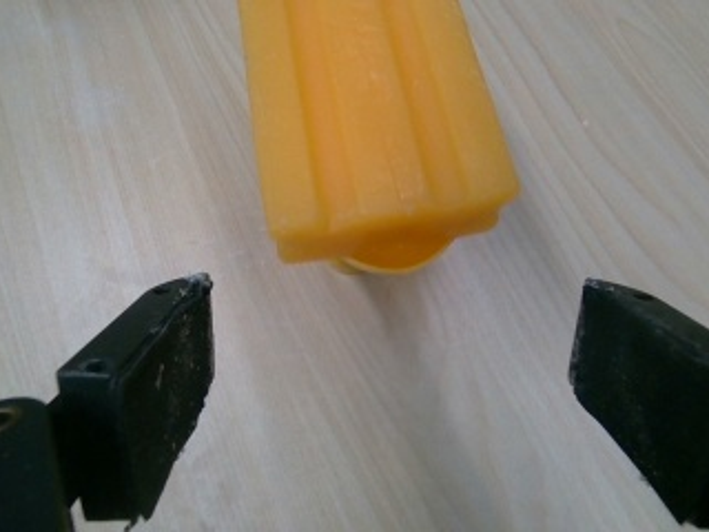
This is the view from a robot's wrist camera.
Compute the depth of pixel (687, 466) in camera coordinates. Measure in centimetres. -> 6.9 cm.
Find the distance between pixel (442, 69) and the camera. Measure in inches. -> 5.8 in.
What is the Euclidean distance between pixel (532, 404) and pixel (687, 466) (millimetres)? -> 135 mm.
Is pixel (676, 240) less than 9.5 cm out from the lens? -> No.
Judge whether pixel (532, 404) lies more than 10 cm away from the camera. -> Yes.
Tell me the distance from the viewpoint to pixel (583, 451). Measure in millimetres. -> 192 mm.
